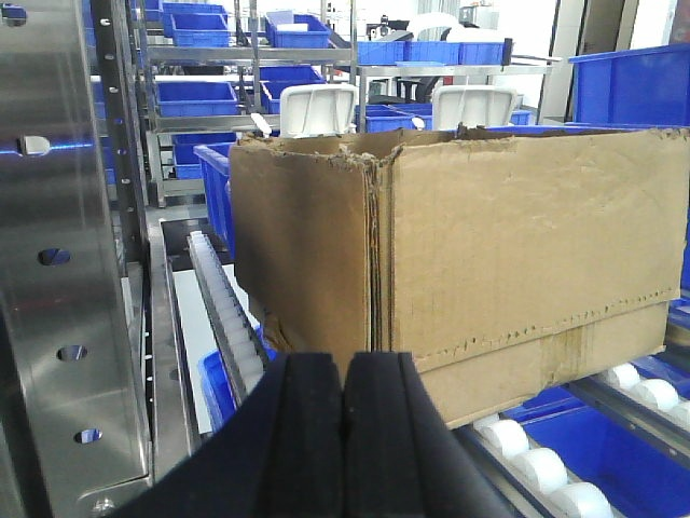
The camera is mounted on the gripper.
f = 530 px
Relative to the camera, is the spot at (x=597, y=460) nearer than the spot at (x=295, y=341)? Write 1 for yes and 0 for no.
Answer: 0
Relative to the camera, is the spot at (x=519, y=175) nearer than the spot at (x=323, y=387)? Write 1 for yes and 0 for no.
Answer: 0
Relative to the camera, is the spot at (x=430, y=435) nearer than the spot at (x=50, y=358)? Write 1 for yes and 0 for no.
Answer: 1
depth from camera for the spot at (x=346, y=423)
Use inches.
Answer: Looks like 3.3 inches.
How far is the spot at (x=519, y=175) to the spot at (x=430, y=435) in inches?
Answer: Just about 11.5 inches.
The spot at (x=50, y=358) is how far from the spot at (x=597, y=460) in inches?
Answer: Looks like 42.9 inches.
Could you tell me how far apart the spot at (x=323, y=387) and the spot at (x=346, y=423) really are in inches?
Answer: Estimated: 0.4 inches.
